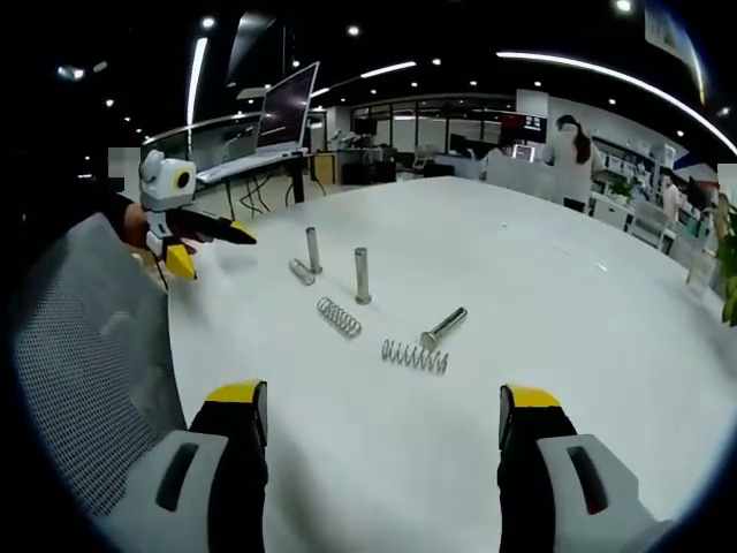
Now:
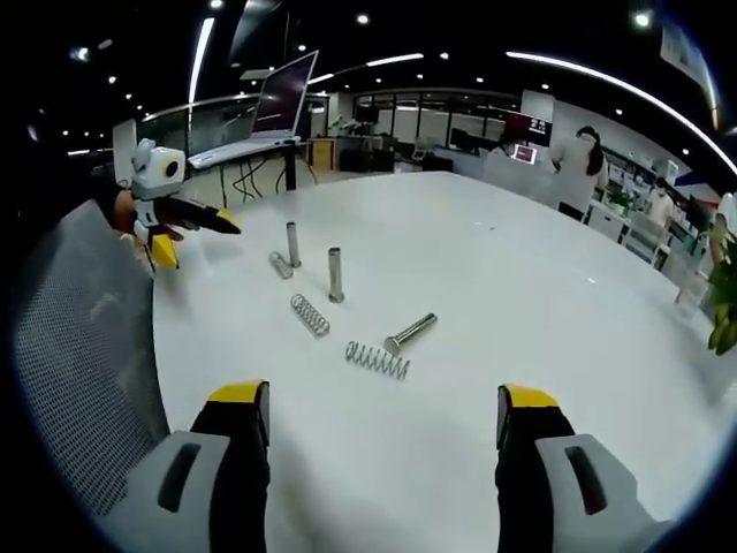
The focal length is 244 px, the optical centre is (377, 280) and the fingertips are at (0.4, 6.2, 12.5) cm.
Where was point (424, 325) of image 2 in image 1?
[456, 319]
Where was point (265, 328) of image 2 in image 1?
[292, 334]
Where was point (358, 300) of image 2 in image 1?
[385, 300]
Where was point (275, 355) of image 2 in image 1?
[304, 359]
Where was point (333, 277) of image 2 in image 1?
[359, 278]
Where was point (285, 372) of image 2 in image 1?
[315, 375]
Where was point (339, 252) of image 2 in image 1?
[365, 253]
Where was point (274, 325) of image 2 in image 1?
[300, 331]
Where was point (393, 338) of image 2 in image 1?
[428, 333]
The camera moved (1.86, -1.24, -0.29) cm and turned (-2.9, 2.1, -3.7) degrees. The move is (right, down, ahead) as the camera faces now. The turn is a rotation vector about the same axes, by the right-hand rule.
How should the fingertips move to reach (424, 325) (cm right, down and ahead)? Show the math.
Match in image 1: (456, 319)
Lens distortion: too large to triangulate
Depth by eye ≈ 22.2 cm
Right of the camera ≈ 4.4 cm
Down from the camera ≈ 4.2 cm
From the fingertips = (right, down, depth) - fingertips = (4.4, 4.2, 22.2) - (0.4, 6.2, 12.5) = (4.0, -2.0, 9.7) cm
Between the fingers? no
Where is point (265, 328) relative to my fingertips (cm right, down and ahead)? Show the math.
Match in image 1: (292, 334)
Lens distortion: too large to triangulate
Depth by eye ≈ 21.2 cm
Right of the camera ≈ -10.7 cm
Down from the camera ≈ 4.6 cm
From the fingertips = (right, down, depth) - fingertips = (-10.7, 4.6, 21.2) - (0.4, 6.2, 12.5) = (-11.1, -1.6, 8.7) cm
Between the fingers? no
